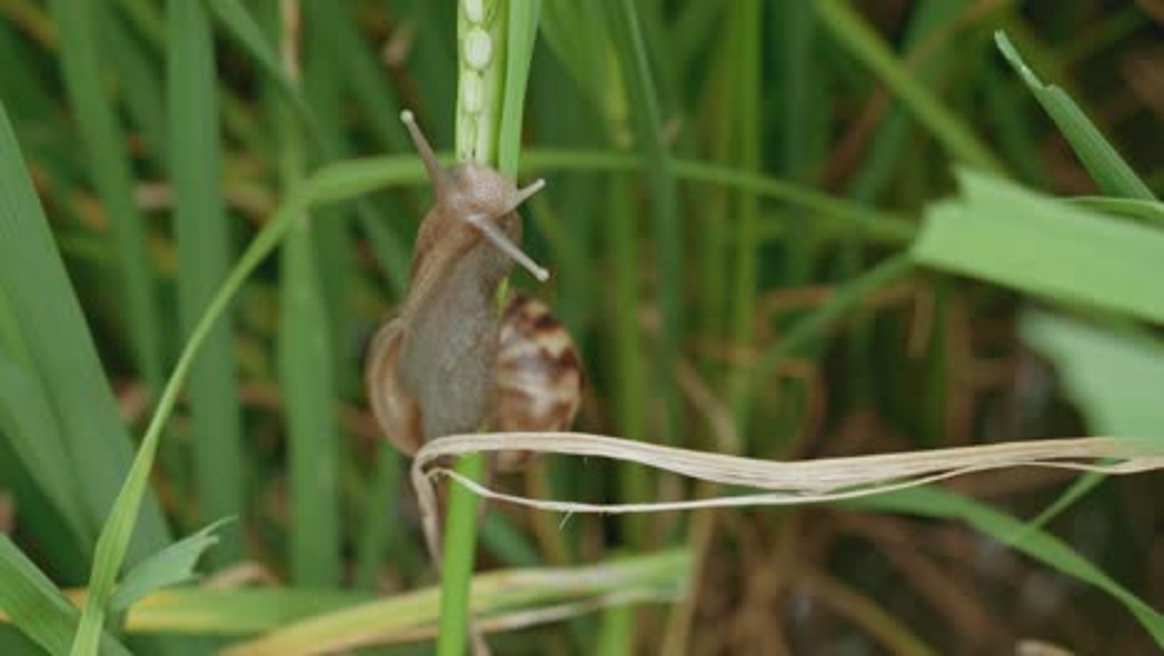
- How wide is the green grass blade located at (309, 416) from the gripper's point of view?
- 10 mm
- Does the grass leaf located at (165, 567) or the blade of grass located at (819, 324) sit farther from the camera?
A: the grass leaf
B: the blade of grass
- B: the blade of grass
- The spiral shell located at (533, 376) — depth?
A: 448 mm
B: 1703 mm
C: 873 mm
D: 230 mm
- A: 448 mm
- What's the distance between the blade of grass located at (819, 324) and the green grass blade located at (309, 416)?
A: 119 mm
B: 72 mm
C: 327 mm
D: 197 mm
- A: 119 mm
